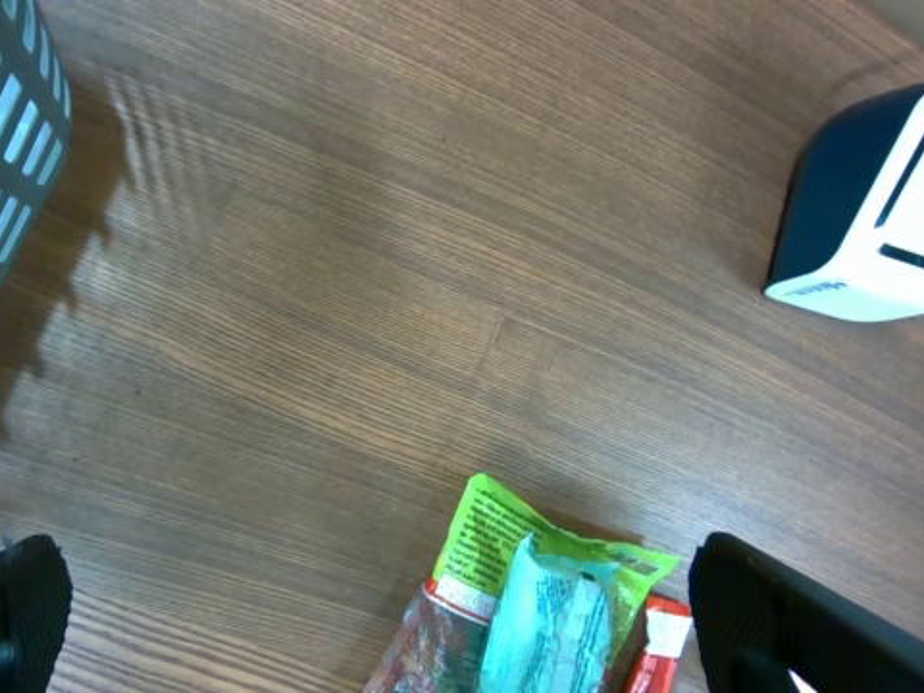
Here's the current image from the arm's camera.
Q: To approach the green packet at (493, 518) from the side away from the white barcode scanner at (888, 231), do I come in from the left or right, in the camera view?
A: left
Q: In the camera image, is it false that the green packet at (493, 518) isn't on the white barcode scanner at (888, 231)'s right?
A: no
